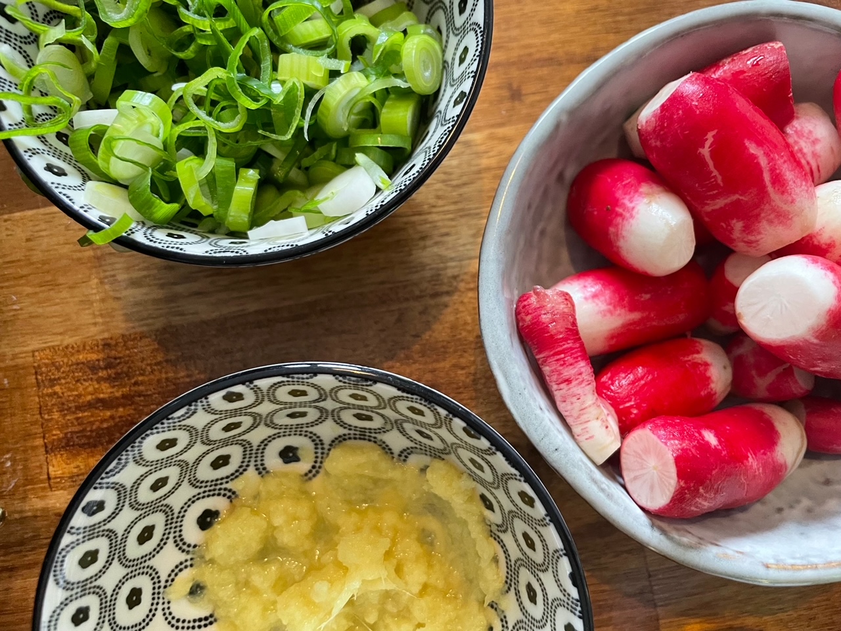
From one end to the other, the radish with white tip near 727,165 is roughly 1.8 inches.
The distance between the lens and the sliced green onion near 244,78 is 8.6 inches.
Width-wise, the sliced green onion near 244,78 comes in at 0.4 inches.
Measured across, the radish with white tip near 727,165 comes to 1.0 inches.
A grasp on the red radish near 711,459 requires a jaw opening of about 0.8 inches.
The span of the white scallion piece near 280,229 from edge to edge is 0.2 inches.
